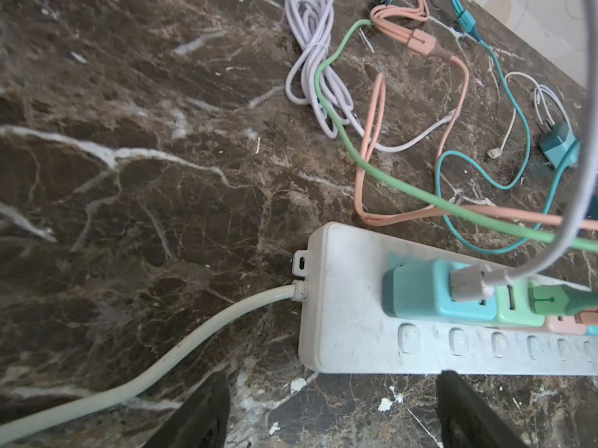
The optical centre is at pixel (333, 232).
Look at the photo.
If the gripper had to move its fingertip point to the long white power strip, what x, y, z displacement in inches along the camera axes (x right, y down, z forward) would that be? (0.5, 0.0, 1.9)
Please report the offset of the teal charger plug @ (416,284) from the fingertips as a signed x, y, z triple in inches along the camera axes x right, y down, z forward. (1.7, -1.1, 1.6)
